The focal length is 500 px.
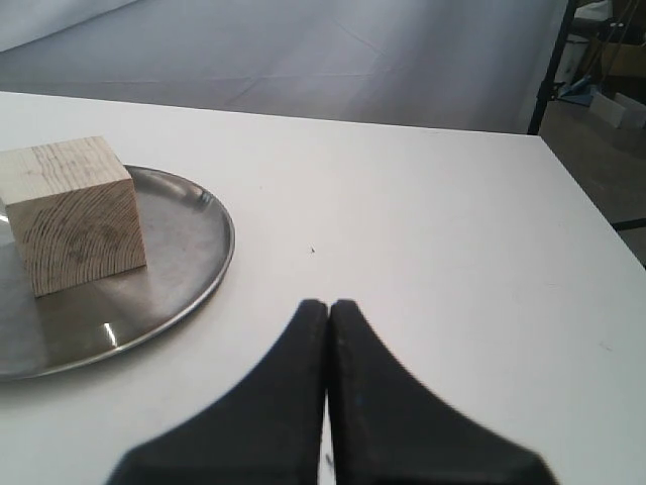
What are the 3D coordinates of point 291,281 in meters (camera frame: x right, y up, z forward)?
(-0.025, -0.046, 0.391)

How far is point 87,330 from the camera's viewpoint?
32.8 centimetres

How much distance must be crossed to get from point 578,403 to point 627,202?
216.0 cm

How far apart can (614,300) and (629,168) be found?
2.416 metres

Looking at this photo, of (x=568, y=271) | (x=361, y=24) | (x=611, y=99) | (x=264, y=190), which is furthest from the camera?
(x=611, y=99)

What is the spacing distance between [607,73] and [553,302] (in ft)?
11.417

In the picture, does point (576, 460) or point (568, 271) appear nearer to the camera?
point (576, 460)

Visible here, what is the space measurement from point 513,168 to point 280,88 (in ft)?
2.203

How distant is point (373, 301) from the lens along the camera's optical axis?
38.1 cm

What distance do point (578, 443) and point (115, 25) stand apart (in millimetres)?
1099

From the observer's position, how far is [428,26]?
1.058m

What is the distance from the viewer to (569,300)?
1.316 ft

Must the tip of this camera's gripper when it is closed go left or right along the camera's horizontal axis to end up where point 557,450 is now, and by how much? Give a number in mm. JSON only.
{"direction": "right", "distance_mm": 134}

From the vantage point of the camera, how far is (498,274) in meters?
0.422

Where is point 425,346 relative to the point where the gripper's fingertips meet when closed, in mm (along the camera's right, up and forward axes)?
(70, -52, 227)

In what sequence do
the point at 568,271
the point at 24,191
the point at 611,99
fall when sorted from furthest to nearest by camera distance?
the point at 611,99
the point at 568,271
the point at 24,191

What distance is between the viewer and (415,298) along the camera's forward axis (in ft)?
1.268

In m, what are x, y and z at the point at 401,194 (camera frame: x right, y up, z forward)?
(0.082, 0.029, 0.520)

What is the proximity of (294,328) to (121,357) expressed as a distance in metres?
0.257

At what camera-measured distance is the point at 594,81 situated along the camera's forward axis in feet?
10.778

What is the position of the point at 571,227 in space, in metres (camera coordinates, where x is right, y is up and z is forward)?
(0.245, -0.005, 0.493)

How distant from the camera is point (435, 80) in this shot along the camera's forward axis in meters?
1.119

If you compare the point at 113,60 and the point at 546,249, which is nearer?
the point at 546,249

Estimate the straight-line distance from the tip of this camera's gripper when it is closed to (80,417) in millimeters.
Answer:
223

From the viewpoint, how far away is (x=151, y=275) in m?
0.377

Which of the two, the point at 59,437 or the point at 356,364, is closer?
the point at 356,364

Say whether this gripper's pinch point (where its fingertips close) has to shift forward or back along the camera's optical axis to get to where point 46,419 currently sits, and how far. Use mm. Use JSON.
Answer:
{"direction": "forward", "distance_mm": 157}
